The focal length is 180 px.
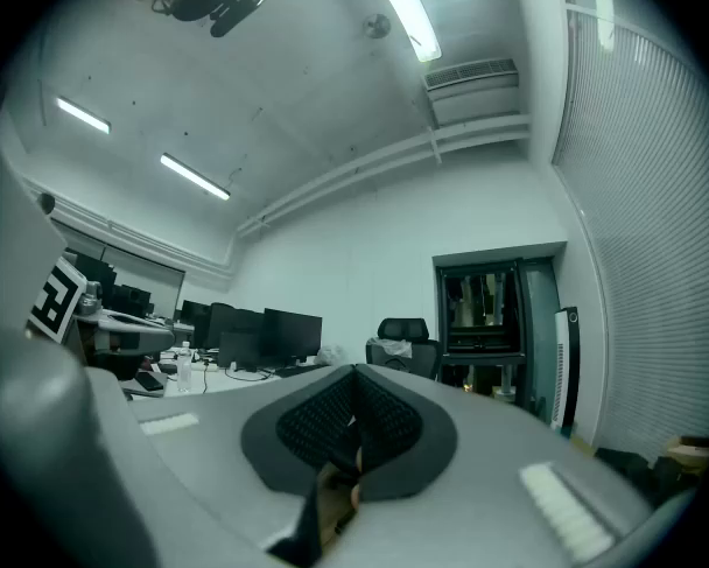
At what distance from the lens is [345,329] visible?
1697 mm

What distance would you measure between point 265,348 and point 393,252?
4.353ft

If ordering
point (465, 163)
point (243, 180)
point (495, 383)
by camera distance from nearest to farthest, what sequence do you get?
point (465, 163), point (495, 383), point (243, 180)

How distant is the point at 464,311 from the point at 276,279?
249.6cm

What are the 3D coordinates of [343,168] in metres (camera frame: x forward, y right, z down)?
(1.672, -0.120, -1.225)

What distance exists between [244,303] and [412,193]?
3260 millimetres

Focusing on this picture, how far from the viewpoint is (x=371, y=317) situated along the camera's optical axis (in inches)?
62.00

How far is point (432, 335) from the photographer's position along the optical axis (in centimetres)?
124.9

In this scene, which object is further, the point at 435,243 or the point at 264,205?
the point at 264,205

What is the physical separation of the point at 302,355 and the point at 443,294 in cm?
133.1

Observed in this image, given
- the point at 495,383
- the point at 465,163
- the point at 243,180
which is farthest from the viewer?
the point at 243,180

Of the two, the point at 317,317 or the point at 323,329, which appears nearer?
the point at 317,317

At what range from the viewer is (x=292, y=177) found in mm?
2404

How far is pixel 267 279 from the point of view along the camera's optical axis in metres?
2.71

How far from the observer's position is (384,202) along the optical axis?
184.1 centimetres

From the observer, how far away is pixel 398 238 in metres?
1.62

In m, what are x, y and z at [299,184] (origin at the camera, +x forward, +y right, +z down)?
(2.546, -0.893, -1.589)

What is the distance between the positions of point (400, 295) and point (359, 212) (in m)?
1.12

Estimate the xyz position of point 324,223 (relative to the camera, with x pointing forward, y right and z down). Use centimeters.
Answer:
(229.9, -40.4, -82.1)

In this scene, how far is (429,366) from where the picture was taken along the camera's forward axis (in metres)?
0.99

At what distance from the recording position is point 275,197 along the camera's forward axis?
2824mm

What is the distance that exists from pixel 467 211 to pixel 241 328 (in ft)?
6.88

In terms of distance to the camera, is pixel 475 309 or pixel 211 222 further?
pixel 211 222
